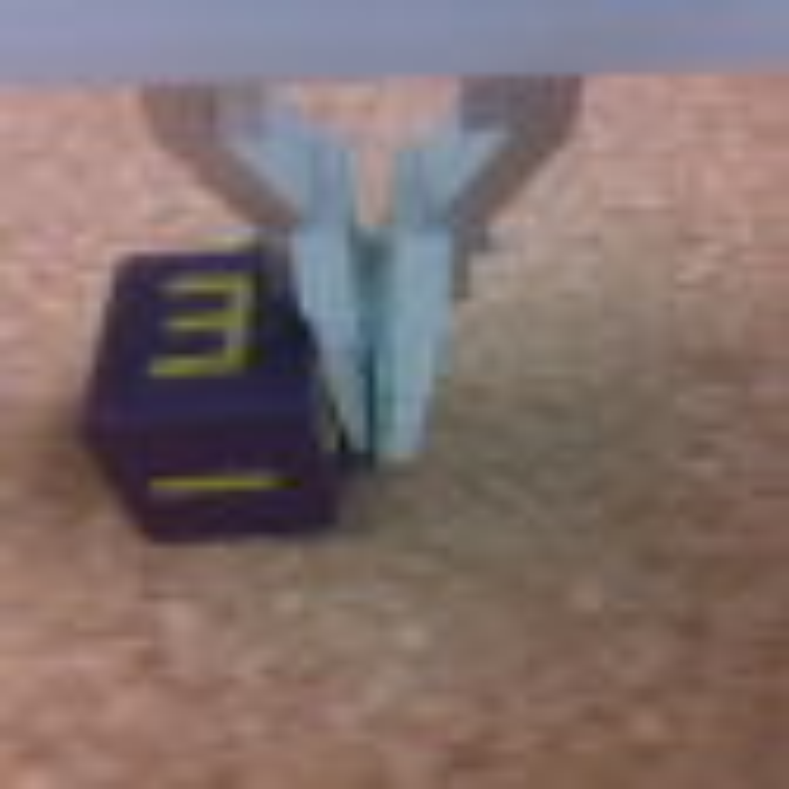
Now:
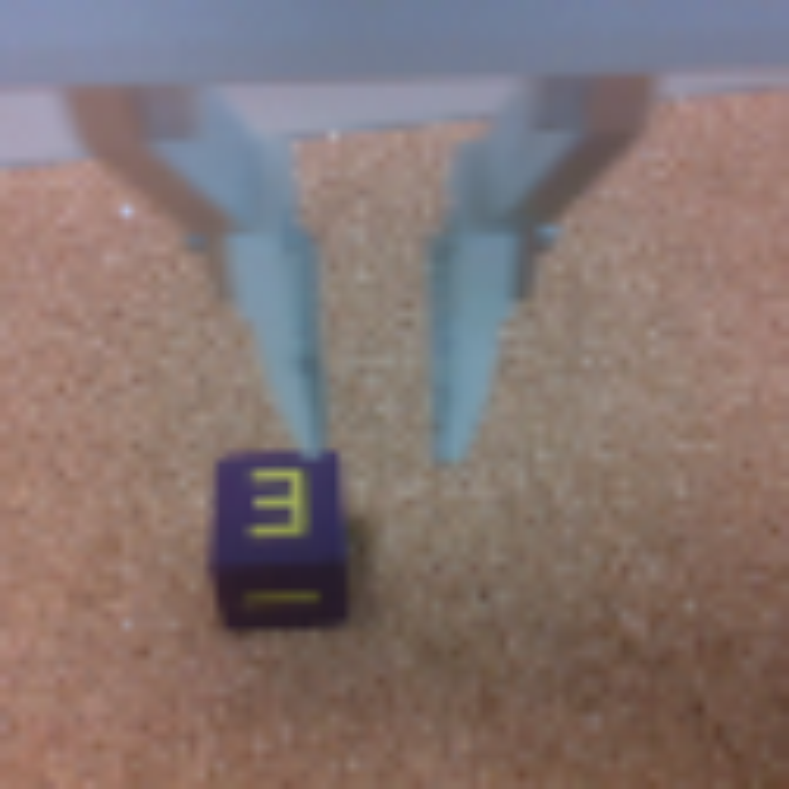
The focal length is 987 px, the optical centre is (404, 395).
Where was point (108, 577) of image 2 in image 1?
out of view
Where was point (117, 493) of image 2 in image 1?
out of view
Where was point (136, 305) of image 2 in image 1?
out of view
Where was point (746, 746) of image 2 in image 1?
out of view
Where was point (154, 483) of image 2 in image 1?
out of view
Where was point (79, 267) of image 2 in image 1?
out of view
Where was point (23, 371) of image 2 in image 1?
out of view
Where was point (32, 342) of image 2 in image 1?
out of view
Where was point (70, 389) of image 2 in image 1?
out of view
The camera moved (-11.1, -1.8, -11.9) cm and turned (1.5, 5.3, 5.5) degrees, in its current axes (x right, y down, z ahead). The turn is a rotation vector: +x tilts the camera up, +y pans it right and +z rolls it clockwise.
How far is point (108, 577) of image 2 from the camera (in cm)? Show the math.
In image 1: out of view, so can't triangulate
Depth by eye ≈ 28.5 cm
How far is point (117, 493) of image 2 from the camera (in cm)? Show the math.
In image 1: out of view, so can't triangulate
Depth by eye ≈ 30.4 cm
